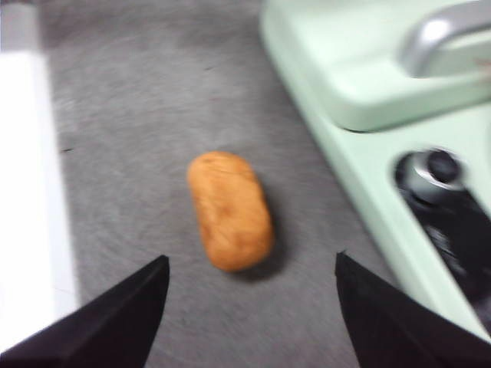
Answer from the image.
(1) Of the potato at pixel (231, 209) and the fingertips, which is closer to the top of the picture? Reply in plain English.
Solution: The potato at pixel (231, 209) is nearer the top of the picture than the fingertips.
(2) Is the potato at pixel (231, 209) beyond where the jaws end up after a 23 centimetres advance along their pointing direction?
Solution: nope
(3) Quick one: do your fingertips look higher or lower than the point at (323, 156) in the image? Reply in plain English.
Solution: In the image, the fingertips appear lower than the point at (323, 156).
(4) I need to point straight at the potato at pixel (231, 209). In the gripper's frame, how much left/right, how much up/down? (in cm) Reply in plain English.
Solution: To line the gripper up with the potato at pixel (231, 209) in its own frame, it should move 1.4 centimetres to the left and 2.8 centimetres down.
